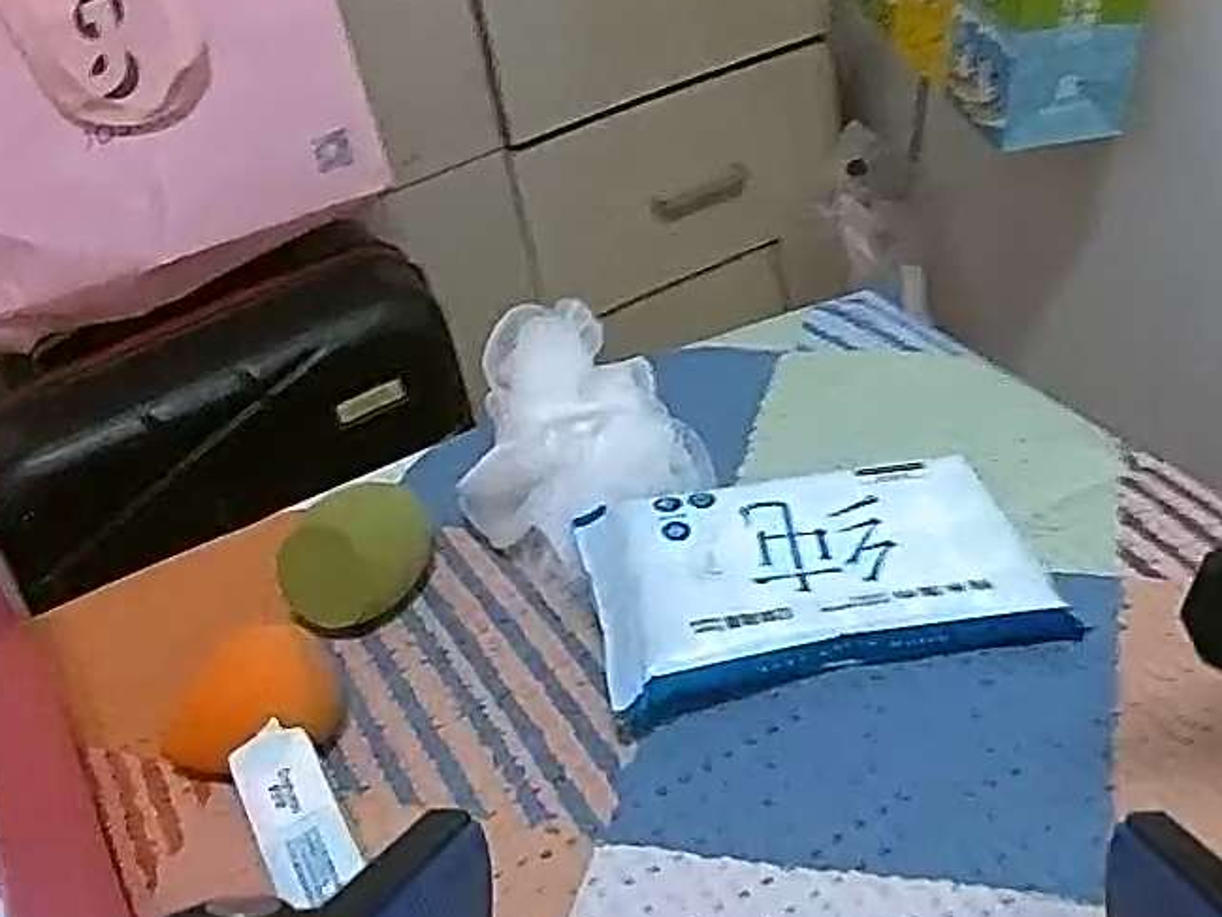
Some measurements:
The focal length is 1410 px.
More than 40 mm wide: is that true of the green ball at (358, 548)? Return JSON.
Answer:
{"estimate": true}
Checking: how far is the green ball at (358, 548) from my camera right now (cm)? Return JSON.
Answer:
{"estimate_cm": 39.9}
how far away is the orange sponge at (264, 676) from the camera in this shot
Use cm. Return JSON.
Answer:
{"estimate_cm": 35.0}
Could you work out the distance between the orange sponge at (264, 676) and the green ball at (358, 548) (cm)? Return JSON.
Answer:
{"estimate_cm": 6.0}
